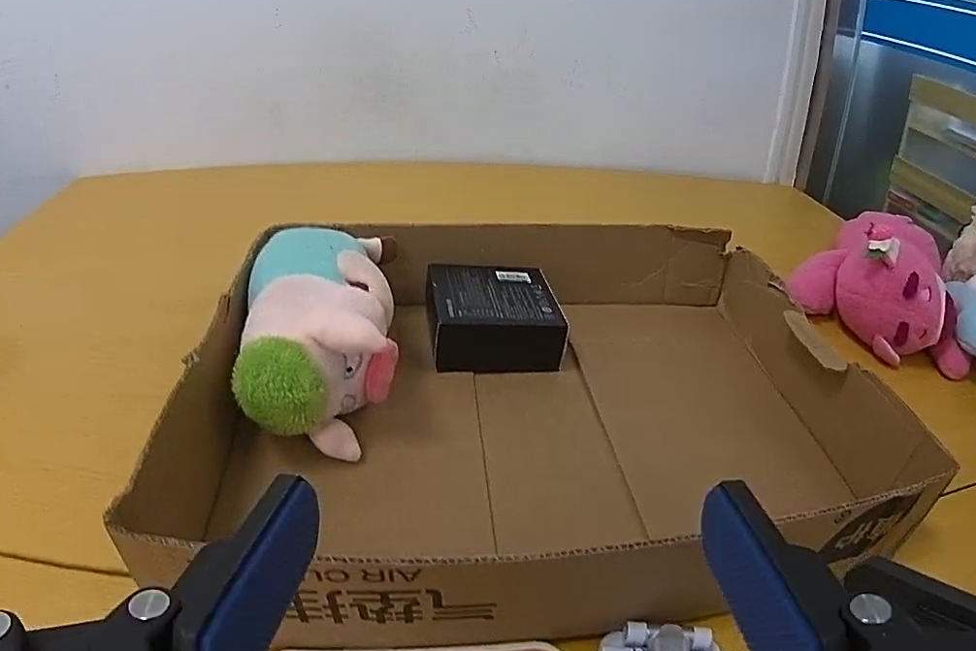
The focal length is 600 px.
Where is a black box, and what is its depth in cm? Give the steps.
Pixel: (491, 318)
Edge pixels: (428, 318), (565, 318)
Apparent size = 565 − 428 = 137 px
Actual size ≈ 10.6 cm
Depth = focal length × actual size ÷ apparent size = 600 × 10.6 ÷ 137 = 46.4 cm
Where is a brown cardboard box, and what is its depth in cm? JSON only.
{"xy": [506, 506], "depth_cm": 35.0}
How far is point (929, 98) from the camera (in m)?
0.79
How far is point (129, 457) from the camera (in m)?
0.35
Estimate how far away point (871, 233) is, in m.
0.53
